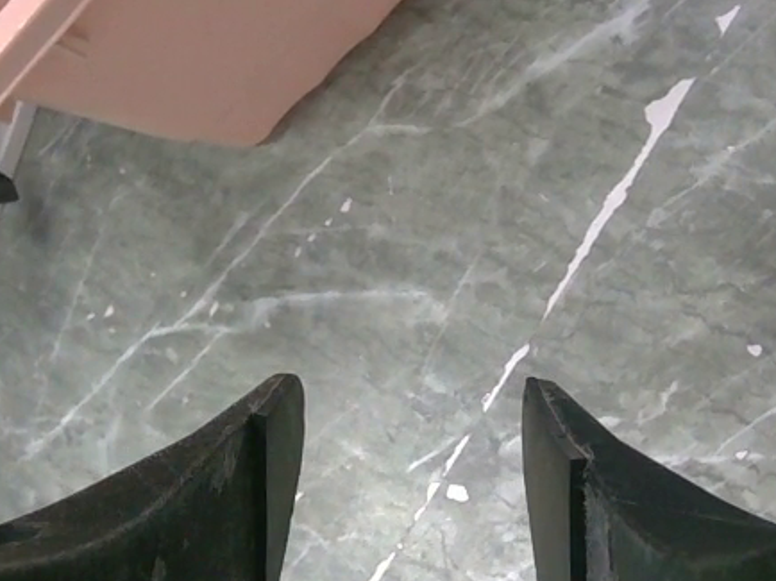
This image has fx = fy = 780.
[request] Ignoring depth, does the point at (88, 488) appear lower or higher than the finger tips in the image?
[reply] lower
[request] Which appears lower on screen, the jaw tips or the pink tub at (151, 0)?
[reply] the jaw tips
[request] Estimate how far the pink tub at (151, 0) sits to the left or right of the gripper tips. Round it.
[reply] left by 8 cm
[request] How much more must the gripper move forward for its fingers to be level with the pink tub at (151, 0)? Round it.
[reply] 14 cm
